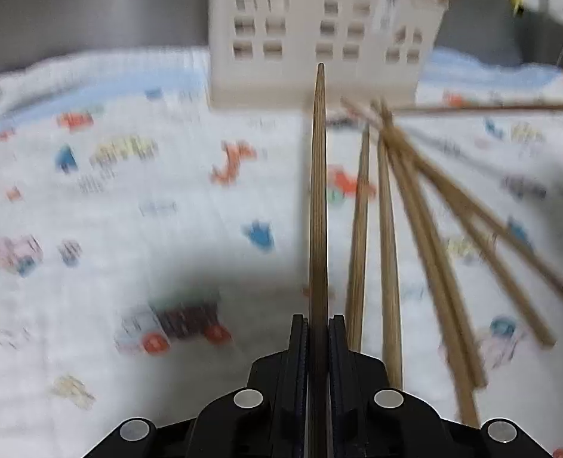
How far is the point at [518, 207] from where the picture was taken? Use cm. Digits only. 24.0
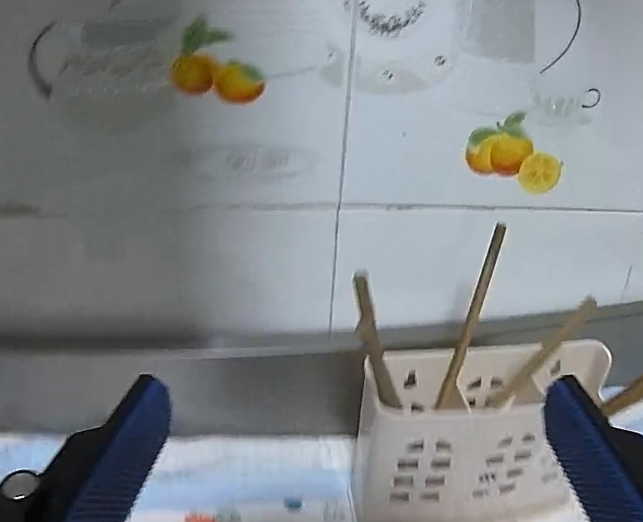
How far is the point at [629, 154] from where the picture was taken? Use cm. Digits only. 40.9
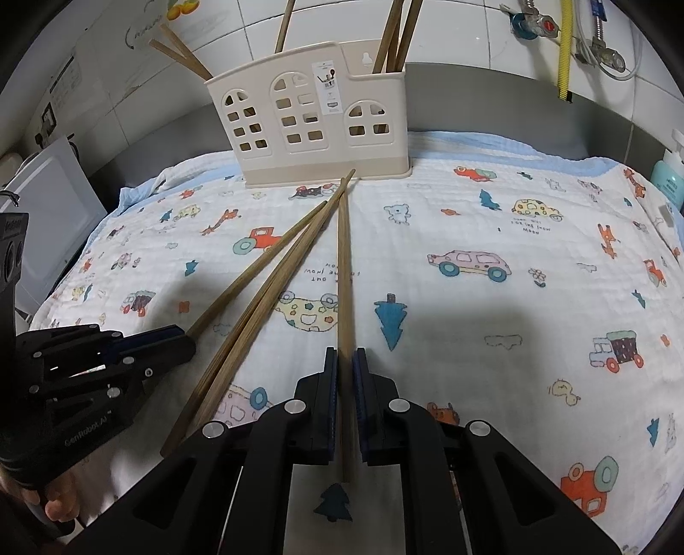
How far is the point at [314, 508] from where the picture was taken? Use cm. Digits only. 8.5
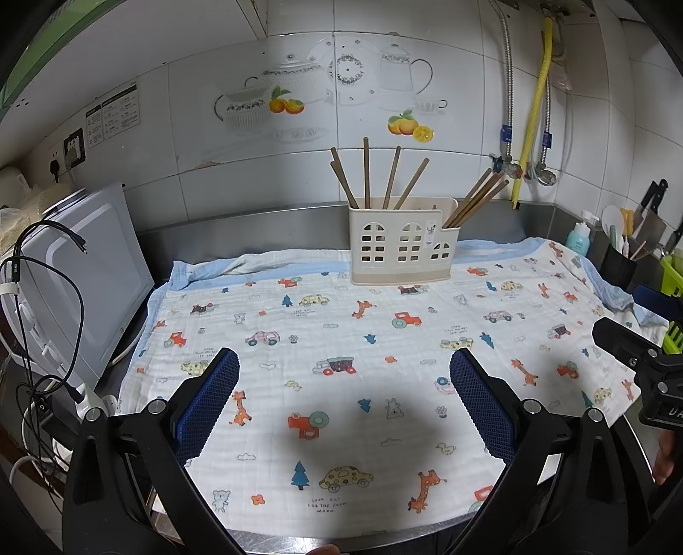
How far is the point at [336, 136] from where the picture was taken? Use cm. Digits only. 45.4
